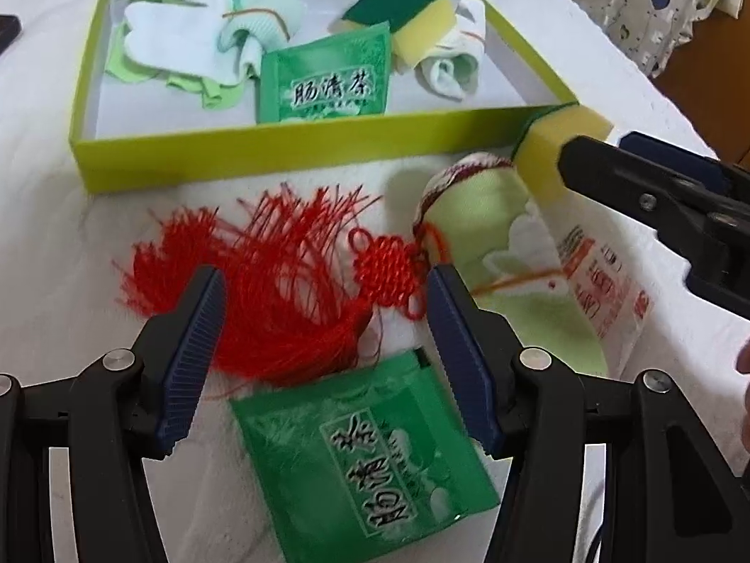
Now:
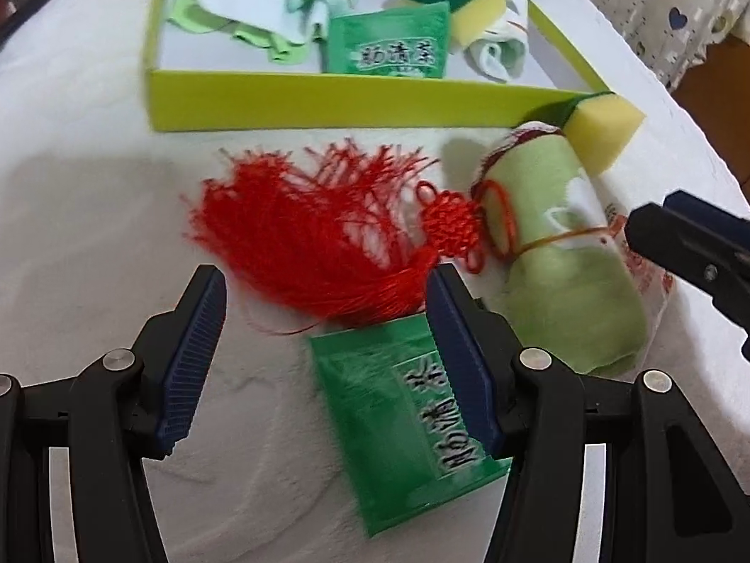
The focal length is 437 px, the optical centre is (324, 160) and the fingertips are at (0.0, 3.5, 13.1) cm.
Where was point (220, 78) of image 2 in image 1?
[144, 142]
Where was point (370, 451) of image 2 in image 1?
[296, 509]
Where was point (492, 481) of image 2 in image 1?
[428, 536]
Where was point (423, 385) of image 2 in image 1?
[351, 445]
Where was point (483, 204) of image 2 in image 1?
[424, 246]
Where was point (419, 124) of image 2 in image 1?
[361, 158]
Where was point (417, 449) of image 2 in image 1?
[345, 508]
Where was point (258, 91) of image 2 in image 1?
[184, 149]
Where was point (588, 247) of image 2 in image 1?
[534, 294]
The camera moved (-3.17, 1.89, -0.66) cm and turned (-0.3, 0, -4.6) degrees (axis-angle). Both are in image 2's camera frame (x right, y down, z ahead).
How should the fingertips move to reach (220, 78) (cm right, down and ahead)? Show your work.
In image 1: (144, 142)
Lens distortion: too large to triangulate
Depth by eye ≈ 16.8 cm
Right of the camera ≈ -4.1 cm
Down from the camera ≈ -3.3 cm
From the fingertips = (right, down, depth) − fingertips = (-4.1, -3.3, 16.8) − (0.0, 3.5, 13.1) = (-4.1, -6.8, 3.7) cm
Is that point where the fingertips would close? no
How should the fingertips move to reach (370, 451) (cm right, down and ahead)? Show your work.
In image 1: (296, 509)
Lens distortion: too large to triangulate
Depth by eye ≈ 11.3 cm
Right of the camera ≈ 1.4 cm
Down from the camera ≈ 9.0 cm
From the fingertips = (right, down, depth) − fingertips = (1.4, 9.0, 11.3) − (0.0, 3.5, 13.1) = (1.4, 5.5, -1.8) cm
Is that point where the fingertips would close? no
